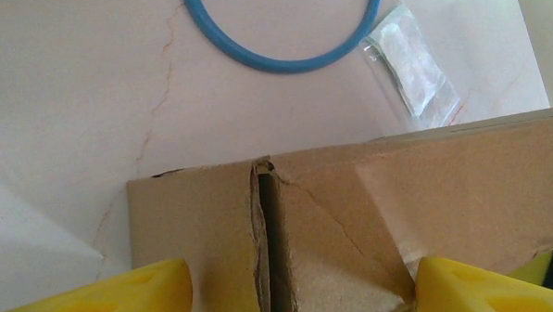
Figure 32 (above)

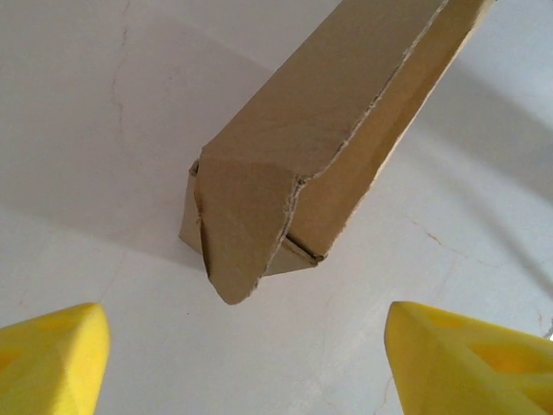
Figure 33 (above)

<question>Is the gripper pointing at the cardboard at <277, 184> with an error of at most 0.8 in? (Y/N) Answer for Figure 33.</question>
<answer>N.</answer>
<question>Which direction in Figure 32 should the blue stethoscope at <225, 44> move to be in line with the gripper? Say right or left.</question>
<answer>right</answer>
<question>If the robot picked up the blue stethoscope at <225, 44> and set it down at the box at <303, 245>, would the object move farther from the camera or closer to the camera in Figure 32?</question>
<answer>closer</answer>
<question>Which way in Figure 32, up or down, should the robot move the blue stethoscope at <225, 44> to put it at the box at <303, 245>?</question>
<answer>down</answer>
